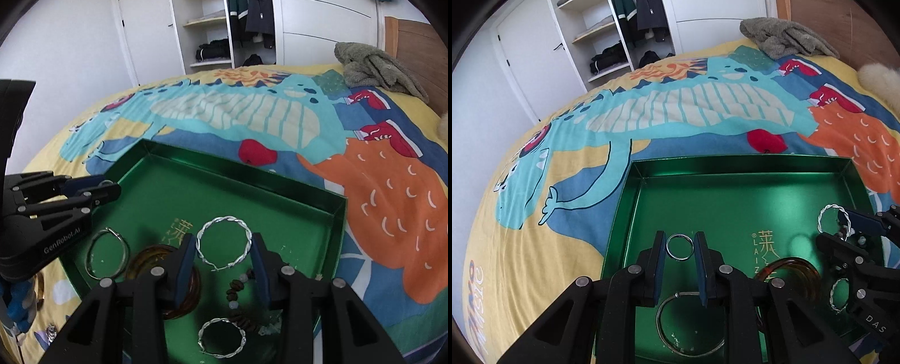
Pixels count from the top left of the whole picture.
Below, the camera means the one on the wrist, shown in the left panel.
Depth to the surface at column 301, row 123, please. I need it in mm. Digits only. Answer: 293
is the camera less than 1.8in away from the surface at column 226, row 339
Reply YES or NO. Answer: NO
